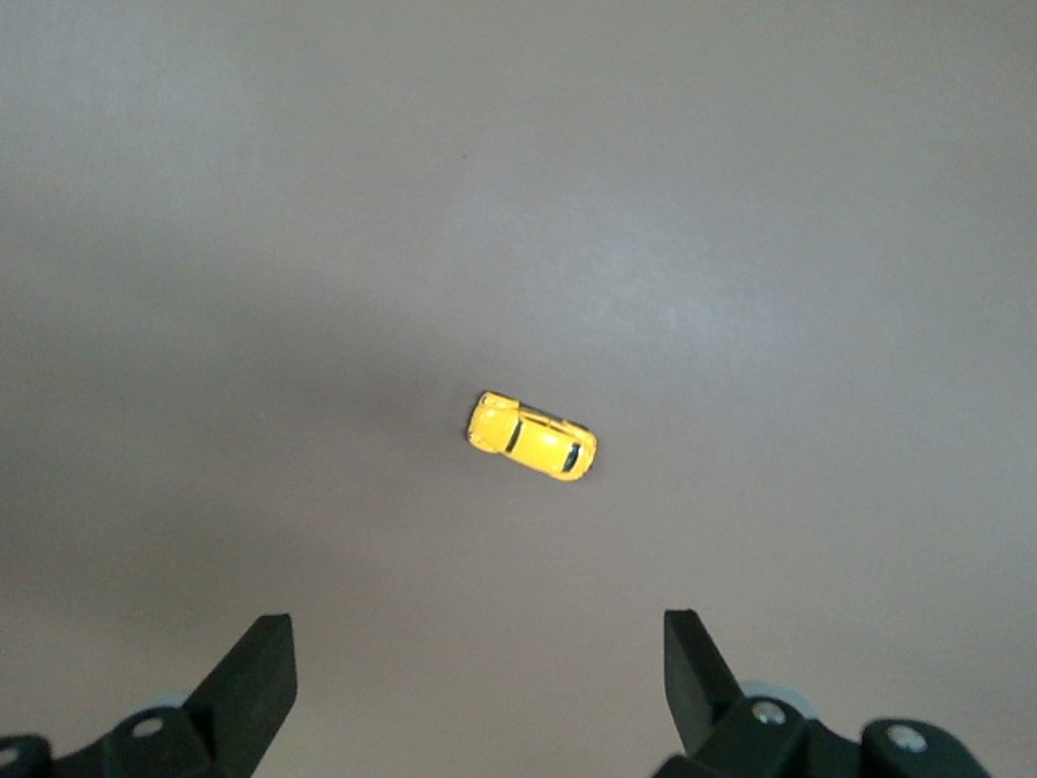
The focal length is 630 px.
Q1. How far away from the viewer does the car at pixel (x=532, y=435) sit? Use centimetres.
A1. Roughly 48.7 cm

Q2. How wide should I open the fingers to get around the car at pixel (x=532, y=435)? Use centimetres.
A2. Roughly 4.4 cm

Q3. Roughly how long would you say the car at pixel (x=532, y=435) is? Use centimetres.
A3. Roughly 10.4 cm

